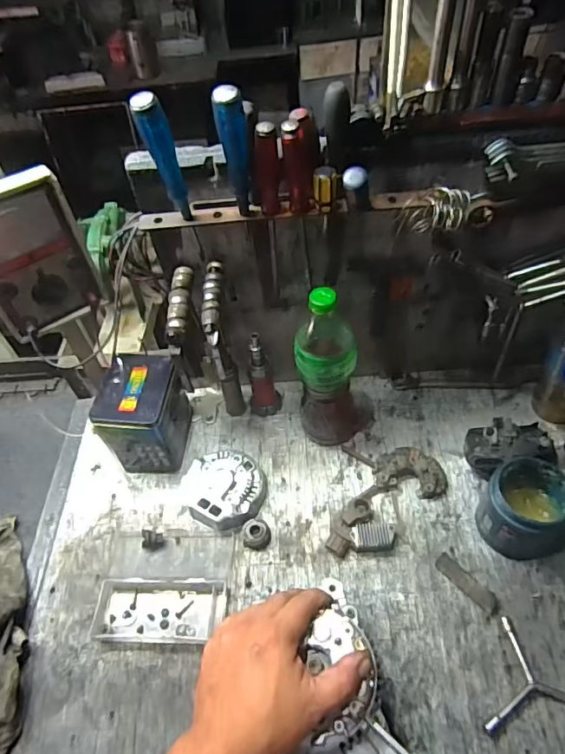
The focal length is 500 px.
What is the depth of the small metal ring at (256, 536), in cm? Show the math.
Endpoints: (256, 518), (256, 551)
True size ≈ 4.3 cm
Size in the image = 551 − 518 = 33 px
Distance = focal length × true size / size in the image = 500 × 4.3 / 33 = 65.2 cm
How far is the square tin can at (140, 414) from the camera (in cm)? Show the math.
Endpoints: (140, 353), (140, 473)
True size ≈ 17.7 cm
Size in the image = 473 − 353 = 120 px
Distance = focal length × true size / size in the image = 500 × 17.7 / 120 = 73.8 cm
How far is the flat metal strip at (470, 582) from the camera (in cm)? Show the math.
Endpoints: (438, 557), (498, 611)
True size ≈ 10.0 cm
Size in the image = √((498 − 438)² + (611 − 557)²) = 81 px
Distance = focal length × true size / size in the image = 500 × 10.0 / 81 = 61.7 cm
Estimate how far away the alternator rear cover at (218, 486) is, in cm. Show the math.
Endpoints: (180, 490), (266, 490)
True size ≈ 12.3 cm
Size in the image = 266 − 180 = 86 px
Distance = focal length × true size / size in the image = 500 × 12.3 / 86 = 71.5 cm
